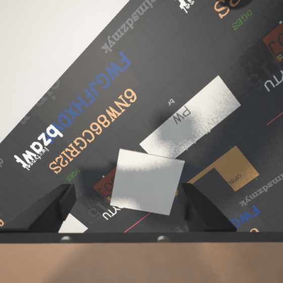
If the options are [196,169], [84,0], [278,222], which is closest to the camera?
[84,0]

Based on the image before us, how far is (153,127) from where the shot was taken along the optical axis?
19.2 centimetres

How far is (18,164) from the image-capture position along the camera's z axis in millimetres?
206

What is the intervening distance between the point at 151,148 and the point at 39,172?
12.9 cm

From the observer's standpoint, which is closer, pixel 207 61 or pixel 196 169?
pixel 207 61

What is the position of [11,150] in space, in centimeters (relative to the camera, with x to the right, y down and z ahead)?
(-14.0, 1.0, 20.1)

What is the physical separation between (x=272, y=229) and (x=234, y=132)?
0.139 meters

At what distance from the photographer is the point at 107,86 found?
0.180 metres

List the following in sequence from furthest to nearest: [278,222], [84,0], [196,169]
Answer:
[278,222]
[196,169]
[84,0]

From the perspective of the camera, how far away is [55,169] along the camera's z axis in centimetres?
20.7

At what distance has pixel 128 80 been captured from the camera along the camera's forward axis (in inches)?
7.03

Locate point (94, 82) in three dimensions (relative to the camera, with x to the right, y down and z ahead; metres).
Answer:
(-0.045, -0.057, 0.179)

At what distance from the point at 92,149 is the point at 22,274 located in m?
0.152

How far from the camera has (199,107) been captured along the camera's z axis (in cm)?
18.5

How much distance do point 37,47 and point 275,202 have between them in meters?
0.303

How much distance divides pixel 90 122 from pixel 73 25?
8.9 cm

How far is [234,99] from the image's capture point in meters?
0.183

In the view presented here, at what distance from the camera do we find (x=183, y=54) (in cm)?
17.1

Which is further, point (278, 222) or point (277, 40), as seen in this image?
point (278, 222)

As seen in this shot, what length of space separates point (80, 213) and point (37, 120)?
0.119 meters

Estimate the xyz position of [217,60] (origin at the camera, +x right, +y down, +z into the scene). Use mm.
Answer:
(71, -75, 173)

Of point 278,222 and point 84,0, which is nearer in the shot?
point 84,0

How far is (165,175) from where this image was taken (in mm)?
206
